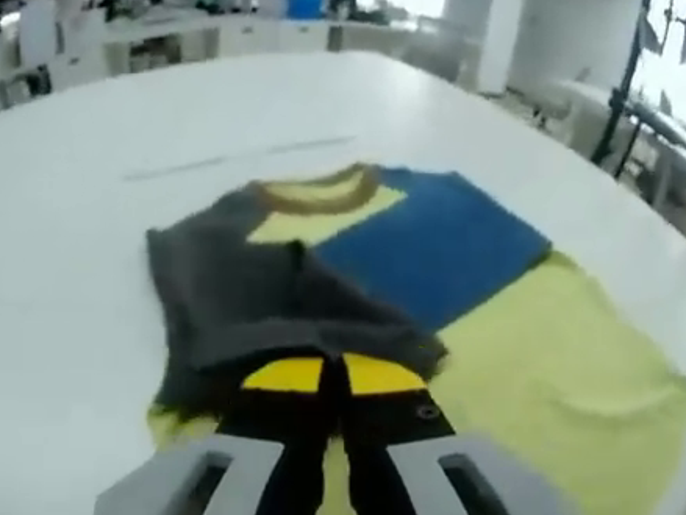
What's the z-distance of the shirt at (428,248) from the camera, in cm? Answer: Along the camera's viewing axis, the shirt at (428,248) is 26.3 cm out.
Camera distance of the big yellow sheet at (553,372), in cm? Answer: Relative to the camera, the big yellow sheet at (553,372) sits at a depth of 18.8 cm.
If I'm looking through this camera, how far away is pixel (296,191), in cm? Answer: In this image, the depth of pixel (296,191) is roughly 30.2 cm.
I want the depth gap: how far behind pixel (405,95) is pixel (555,14), in cm? Answer: Pixel (555,14) sits deeper in the scene than pixel (405,95), by 215.2 cm.
